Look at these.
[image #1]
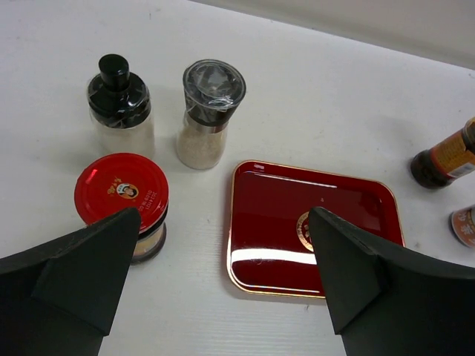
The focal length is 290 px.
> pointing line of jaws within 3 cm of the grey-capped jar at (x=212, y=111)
No.
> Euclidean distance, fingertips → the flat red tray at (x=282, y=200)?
25.0 cm.
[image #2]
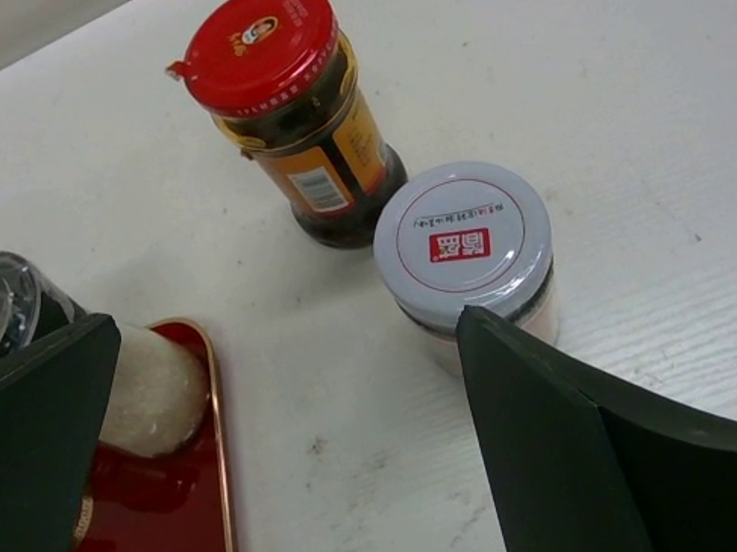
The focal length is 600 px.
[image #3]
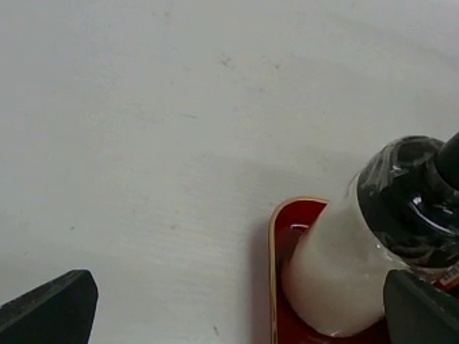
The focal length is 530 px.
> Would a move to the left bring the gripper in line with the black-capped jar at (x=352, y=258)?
No.
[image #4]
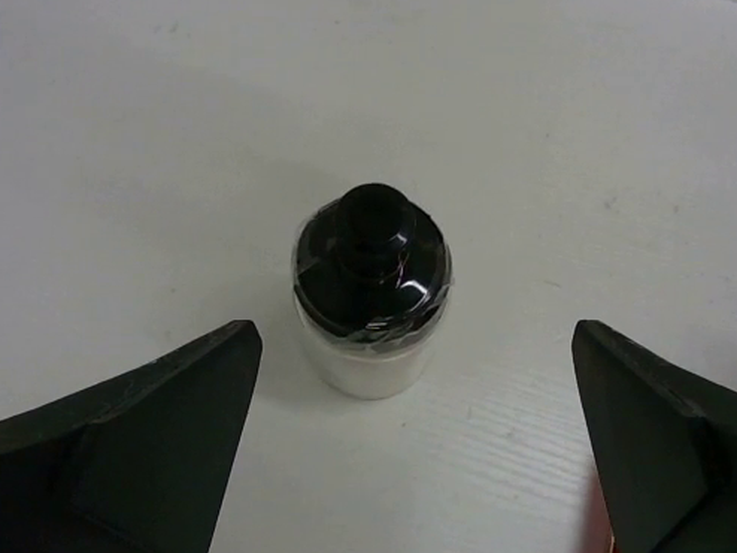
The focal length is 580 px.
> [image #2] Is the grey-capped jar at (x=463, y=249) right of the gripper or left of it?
Right.
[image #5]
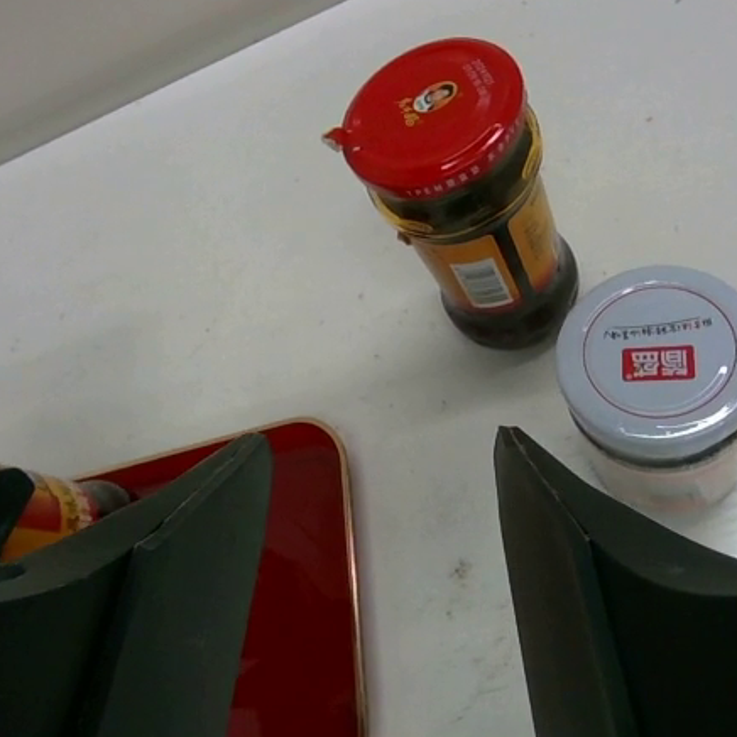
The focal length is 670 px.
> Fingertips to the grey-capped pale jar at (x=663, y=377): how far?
9.7 cm.
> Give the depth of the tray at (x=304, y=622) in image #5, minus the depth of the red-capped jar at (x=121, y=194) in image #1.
9.6 cm.
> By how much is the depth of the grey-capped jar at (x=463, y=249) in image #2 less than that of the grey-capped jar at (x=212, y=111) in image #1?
7.0 cm.
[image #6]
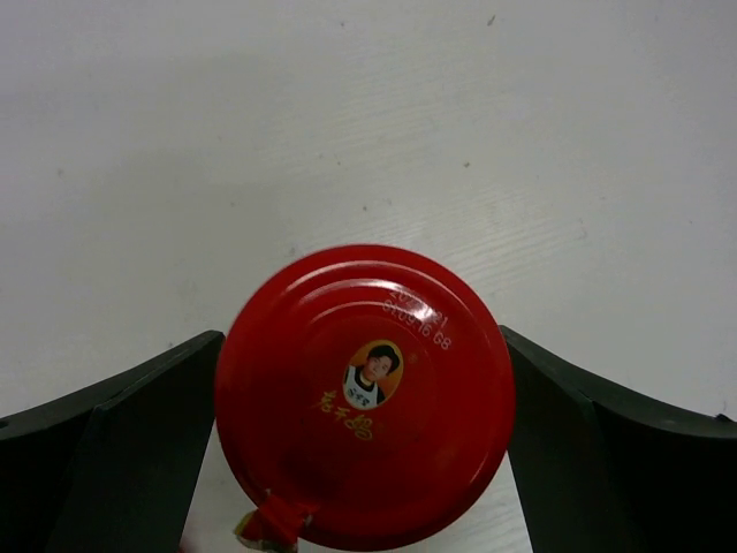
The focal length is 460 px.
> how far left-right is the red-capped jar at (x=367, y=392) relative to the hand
0.4 cm to the right.
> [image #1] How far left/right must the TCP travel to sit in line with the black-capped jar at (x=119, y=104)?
10.0 cm to the left.
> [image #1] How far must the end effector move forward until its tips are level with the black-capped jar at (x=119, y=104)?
14.3 cm.
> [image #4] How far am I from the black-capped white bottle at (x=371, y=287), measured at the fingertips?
4.9 cm.
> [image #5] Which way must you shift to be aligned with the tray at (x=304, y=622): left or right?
Left.
